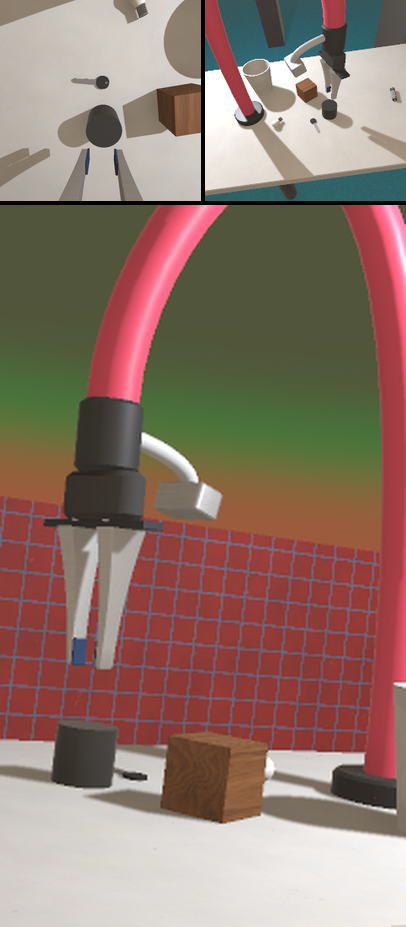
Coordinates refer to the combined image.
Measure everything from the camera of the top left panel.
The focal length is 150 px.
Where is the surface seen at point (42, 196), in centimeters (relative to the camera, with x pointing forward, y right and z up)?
(25.4, -10.1, -16.8)

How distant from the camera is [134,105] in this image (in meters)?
0.216

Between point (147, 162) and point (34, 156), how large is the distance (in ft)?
0.610

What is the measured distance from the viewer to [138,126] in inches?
8.85

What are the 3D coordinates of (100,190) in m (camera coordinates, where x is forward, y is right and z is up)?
(0.253, 0.000, -0.157)

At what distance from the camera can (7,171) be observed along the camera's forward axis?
24.1cm

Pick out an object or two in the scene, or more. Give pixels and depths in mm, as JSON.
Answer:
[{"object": "key", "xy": [96, 81], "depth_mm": 204}, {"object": "cylinder", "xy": [103, 126], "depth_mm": 178}, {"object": "block", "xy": [189, 108], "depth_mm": 166}, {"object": "bulb", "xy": [140, 7], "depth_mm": 171}]

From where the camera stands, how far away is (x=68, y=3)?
0.182 m

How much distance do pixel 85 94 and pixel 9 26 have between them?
0.133 metres

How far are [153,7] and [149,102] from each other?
125 millimetres

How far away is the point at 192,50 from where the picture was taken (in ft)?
0.651

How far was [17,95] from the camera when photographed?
0.210 metres

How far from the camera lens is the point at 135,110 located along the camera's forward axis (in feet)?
0.717

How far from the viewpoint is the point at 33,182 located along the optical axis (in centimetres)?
24.7

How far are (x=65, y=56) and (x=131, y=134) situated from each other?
0.497ft
